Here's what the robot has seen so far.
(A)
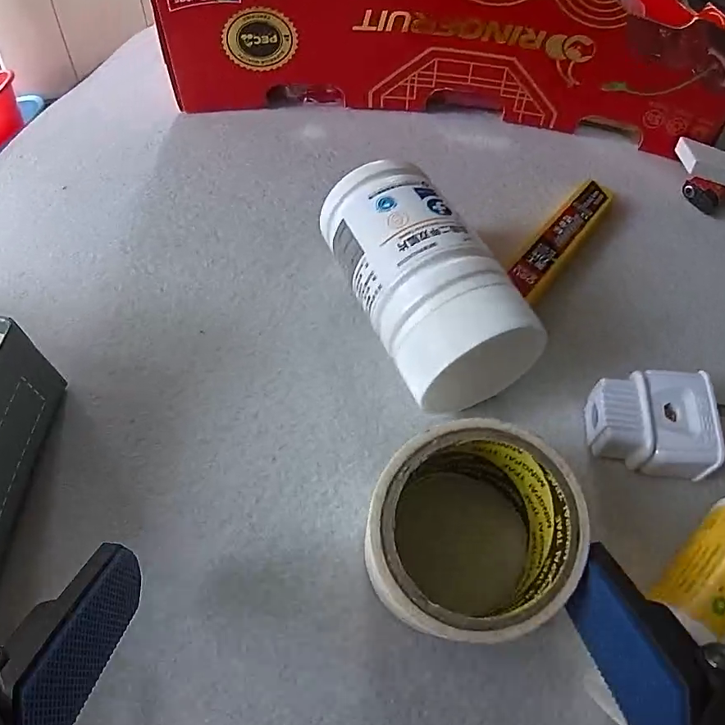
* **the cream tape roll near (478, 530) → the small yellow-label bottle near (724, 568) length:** 66 mm
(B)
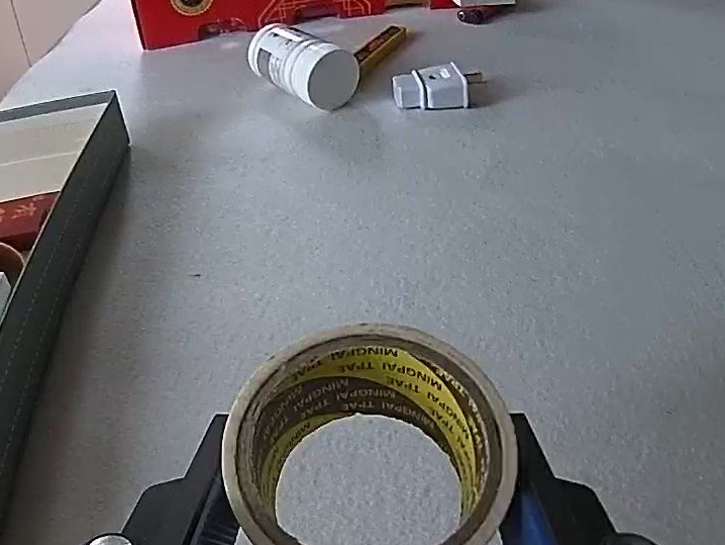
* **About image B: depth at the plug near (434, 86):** 349 mm
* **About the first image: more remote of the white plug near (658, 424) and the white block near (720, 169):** The white block
